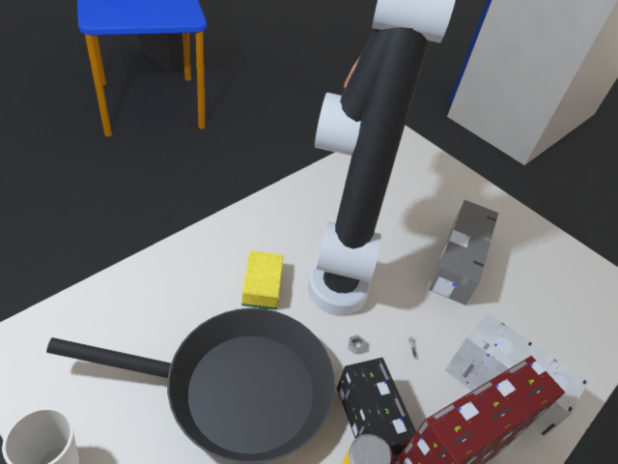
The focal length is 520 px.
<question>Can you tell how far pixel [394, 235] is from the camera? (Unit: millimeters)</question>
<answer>Approx. 1039 millimeters</answer>
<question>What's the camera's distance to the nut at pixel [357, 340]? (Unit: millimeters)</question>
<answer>Approx. 855 millimeters</answer>
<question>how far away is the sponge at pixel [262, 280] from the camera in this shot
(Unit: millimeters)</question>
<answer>Approx. 871 millimeters</answer>
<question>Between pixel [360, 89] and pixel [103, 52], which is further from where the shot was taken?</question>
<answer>Pixel [103, 52]</answer>
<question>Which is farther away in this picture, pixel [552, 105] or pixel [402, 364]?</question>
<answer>Pixel [552, 105]</answer>
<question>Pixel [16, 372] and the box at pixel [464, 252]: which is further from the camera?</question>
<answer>The box at pixel [464, 252]</answer>
